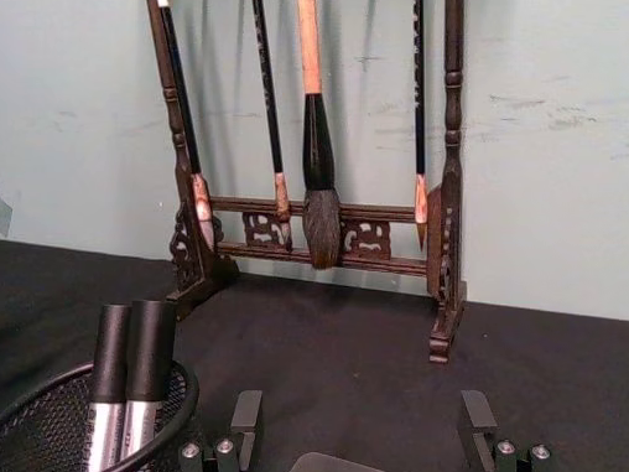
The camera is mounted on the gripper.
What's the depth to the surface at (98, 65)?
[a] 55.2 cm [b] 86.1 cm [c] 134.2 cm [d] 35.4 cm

[a] 55.2 cm

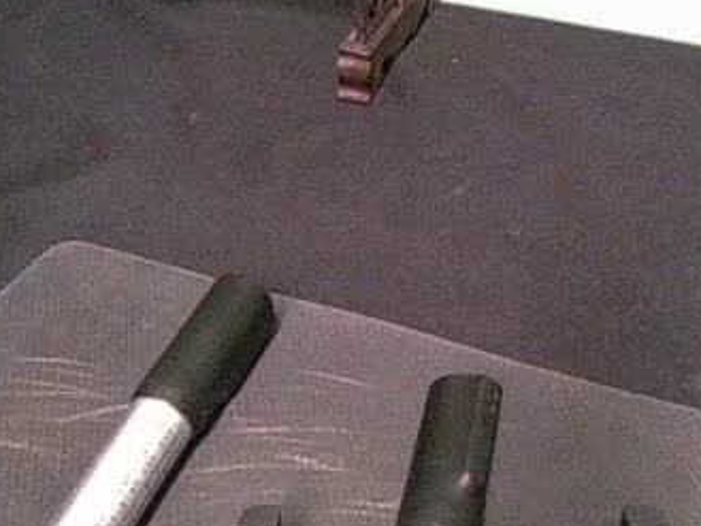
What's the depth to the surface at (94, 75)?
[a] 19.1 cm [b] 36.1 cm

[b] 36.1 cm

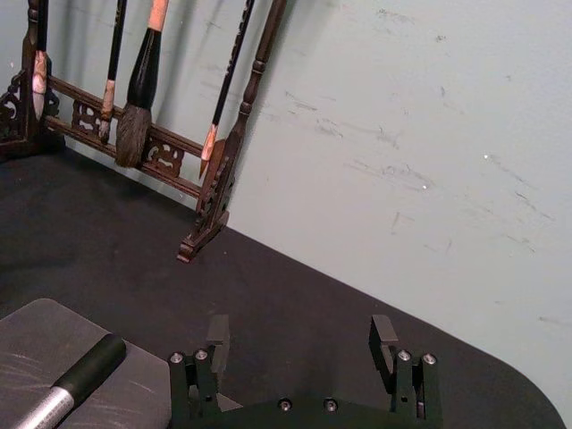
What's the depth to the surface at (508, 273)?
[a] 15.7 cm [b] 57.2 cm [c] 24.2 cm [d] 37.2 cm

[d] 37.2 cm

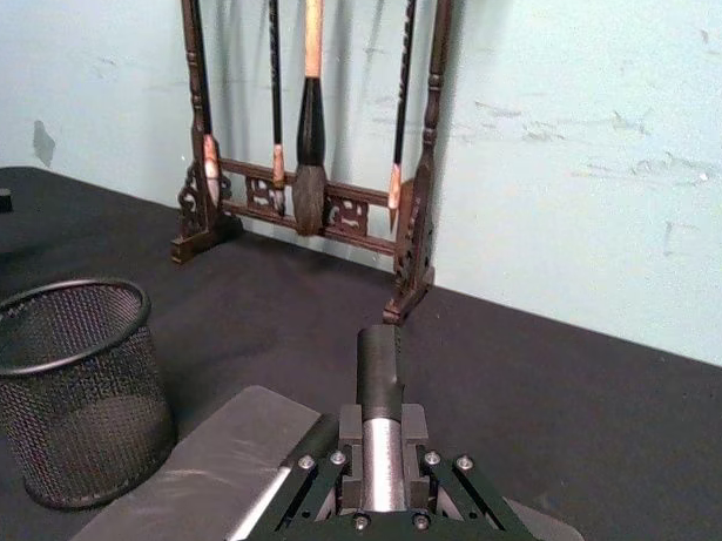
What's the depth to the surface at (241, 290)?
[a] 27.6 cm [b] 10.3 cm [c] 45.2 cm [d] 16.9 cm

[c] 45.2 cm

